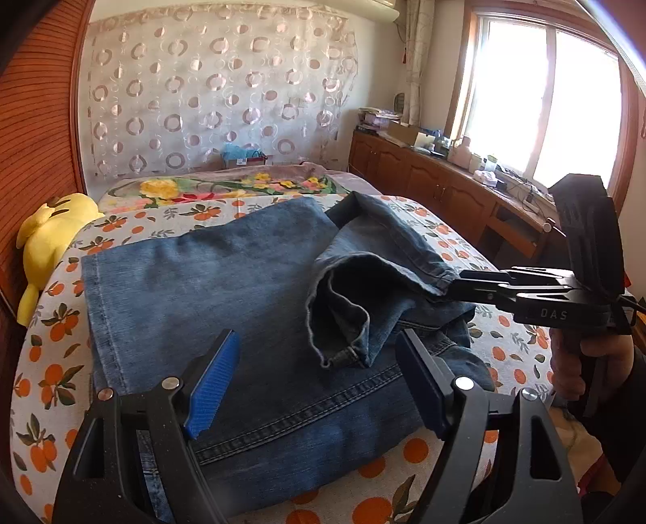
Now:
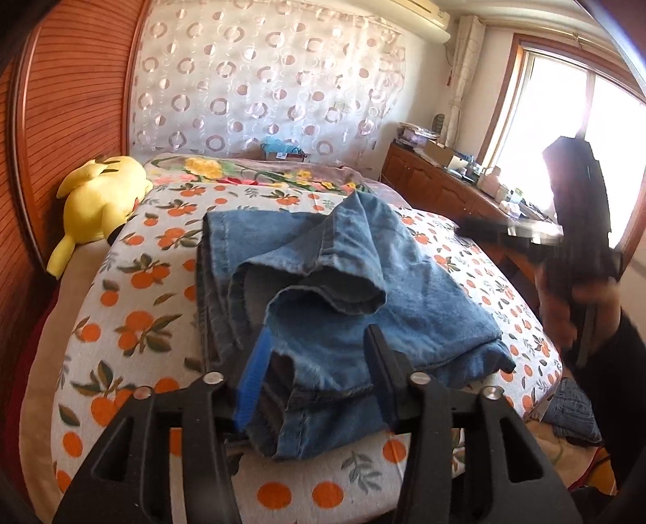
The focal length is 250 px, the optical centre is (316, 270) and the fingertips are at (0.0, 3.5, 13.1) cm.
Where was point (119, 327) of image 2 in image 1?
[41, 381]
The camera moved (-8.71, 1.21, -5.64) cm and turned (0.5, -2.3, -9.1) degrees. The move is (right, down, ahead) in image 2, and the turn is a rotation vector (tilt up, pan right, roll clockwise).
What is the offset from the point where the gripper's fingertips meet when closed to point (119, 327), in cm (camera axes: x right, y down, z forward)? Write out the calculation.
In image 1: (41, 381)
Lens distortion: too large to triangulate
Depth by eye ≈ 16.0 cm
Right of the camera ≈ -17.0 cm
Down from the camera ≈ 4.9 cm
From the fingertips = (right, down, depth) - fingertips = (-17.0, 4.9, 16.0) - (0.0, 3.5, 13.1) = (-17.0, 1.4, 2.9) cm
Between the fingers? no
